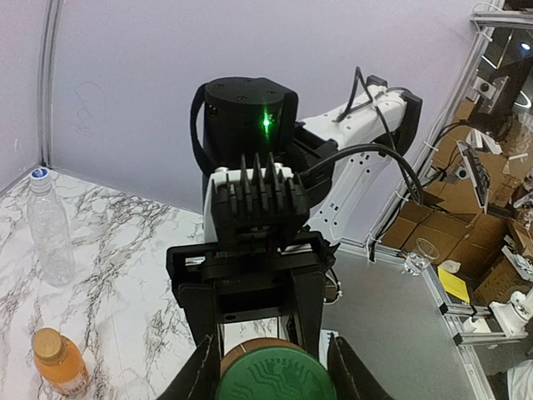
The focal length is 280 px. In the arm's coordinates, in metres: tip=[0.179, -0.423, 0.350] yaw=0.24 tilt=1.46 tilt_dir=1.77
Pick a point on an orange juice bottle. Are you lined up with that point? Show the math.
Orange juice bottle: pixel (61, 367)
Going straight down, the gripper lands at: (274, 352)
Offset right in the picture ≈ -0.172 m
Offset up in the picture ≈ 0.042 m (measured parallel to the ground, though from here the point appears below the landing spot)
Picture right, in the arm's axes = (cos(yaw), sin(yaw)) = (cos(0.24), sin(0.24)) = (0.971, 0.238)
Picture up, in the arm's axes = (-sin(yaw), cos(yaw)) = (-0.238, 0.971)
Move = offset right × picture right + offset up × picture up = -0.172 × (0.971, 0.238) + 0.042 × (-0.238, 0.971) = (-0.177, 0.000) m
New position = tip + move = (0.179, -0.423) + (-0.177, 0.000) = (0.002, -0.423) m
Distance to move = √((-0.177)² + 0.000²) = 0.177 m
Lined up (within 0.02 m)? 0.177 ≥ 0.02, so no
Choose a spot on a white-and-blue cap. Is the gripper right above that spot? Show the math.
White-and-blue cap: pixel (39, 173)
Going straight down, the gripper lands at: (274, 352)
Offset right in the picture ≈ -0.294 m
Offset up in the picture ≈ 0.219 m
Picture right, in the arm's axes = (cos(yaw), sin(yaw)) = (cos(0.24), sin(0.24)) = (0.971, 0.238)
Picture up, in the arm's axes = (-sin(yaw), cos(yaw)) = (-0.238, 0.971)
Move = offset right × picture right + offset up × picture up = -0.294 × (0.971, 0.238) + 0.219 × (-0.238, 0.971) = (-0.338, 0.143) m
New position = tip + move = (0.179, -0.423) + (-0.338, 0.143) = (-0.159, -0.280) m
Distance to move = √((-0.338)² + 0.143²) = 0.367 m
Lined up (within 0.02 m)? 0.367 ≥ 0.02, so no
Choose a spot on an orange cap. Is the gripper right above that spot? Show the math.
Orange cap: pixel (48, 342)
Going straight down, the gripper lands at: (274, 352)
Offset right in the picture ≈ -0.188 m
Offset up in the picture ≈ 0.056 m
Picture right, in the arm's axes = (cos(yaw), sin(yaw)) = (cos(0.24), sin(0.24)) = (0.971, 0.238)
Picture up, in the arm's axes = (-sin(yaw), cos(yaw)) = (-0.238, 0.971)
Move = offset right × picture right + offset up × picture up = -0.188 × (0.971, 0.238) + 0.056 × (-0.238, 0.971) = (-0.196, 0.010) m
New position = tip + move = (0.179, -0.423) + (-0.196, 0.010) = (-0.017, -0.413) m
Distance to move = √((-0.196)² + 0.010²) = 0.196 m
Lined up (within 0.02 m)? 0.196 ≥ 0.02, so no
